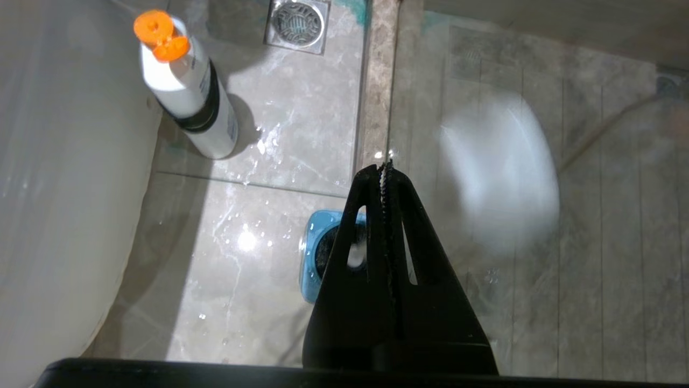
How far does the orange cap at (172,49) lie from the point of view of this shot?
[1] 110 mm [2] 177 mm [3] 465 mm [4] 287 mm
4
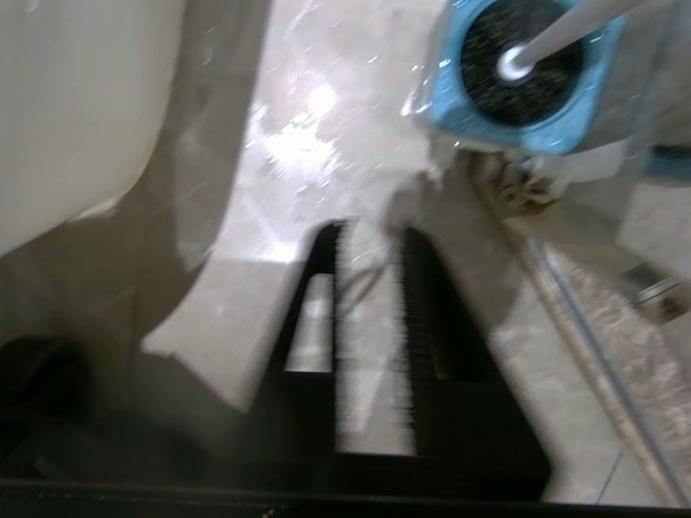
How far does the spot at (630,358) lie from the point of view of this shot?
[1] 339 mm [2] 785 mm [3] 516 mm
3
